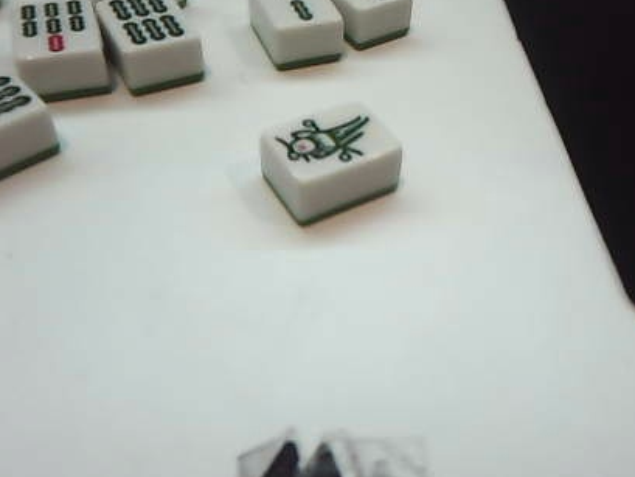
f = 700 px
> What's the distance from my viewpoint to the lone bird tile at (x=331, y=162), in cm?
24.3
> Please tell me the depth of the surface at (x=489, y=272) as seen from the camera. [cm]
24.0
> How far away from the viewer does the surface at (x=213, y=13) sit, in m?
0.347
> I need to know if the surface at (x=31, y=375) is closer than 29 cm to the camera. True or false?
true
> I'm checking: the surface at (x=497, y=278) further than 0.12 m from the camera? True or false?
true
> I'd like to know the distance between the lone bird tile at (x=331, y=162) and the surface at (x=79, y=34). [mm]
124
